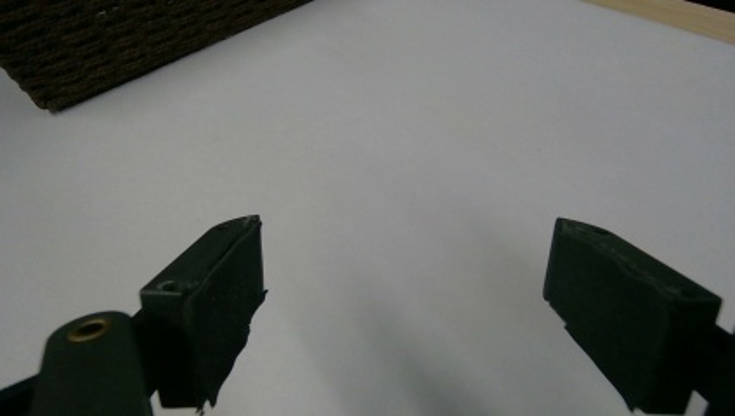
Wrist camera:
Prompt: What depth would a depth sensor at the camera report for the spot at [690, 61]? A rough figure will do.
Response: Roughly 27 centimetres

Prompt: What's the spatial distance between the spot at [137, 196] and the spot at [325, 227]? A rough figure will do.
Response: Roughly 13 centimetres

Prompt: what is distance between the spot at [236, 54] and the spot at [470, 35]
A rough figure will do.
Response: Roughly 21 centimetres

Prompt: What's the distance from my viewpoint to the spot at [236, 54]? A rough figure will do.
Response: Roughly 35 centimetres

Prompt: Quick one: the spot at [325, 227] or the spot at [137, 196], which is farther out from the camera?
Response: The spot at [137, 196]

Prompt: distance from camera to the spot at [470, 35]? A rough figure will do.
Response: Roughly 32 centimetres

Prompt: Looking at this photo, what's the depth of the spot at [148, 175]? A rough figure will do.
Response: Roughly 26 centimetres

